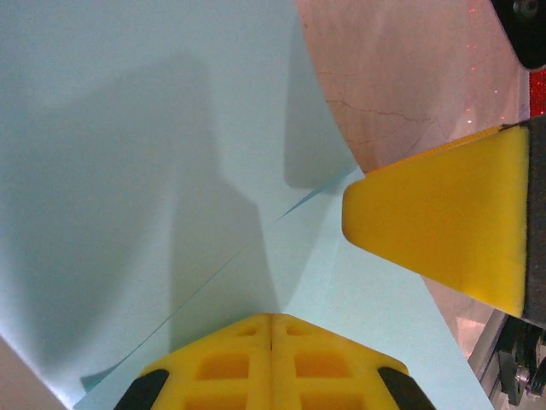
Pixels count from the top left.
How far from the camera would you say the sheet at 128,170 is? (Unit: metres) 0.068 m.
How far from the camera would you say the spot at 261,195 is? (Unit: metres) 0.093 m.
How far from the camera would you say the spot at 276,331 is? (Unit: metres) 0.078 m.
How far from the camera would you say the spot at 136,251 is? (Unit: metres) 0.070 m.
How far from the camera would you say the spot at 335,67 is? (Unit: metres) 0.110 m.
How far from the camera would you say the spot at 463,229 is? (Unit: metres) 0.063 m.
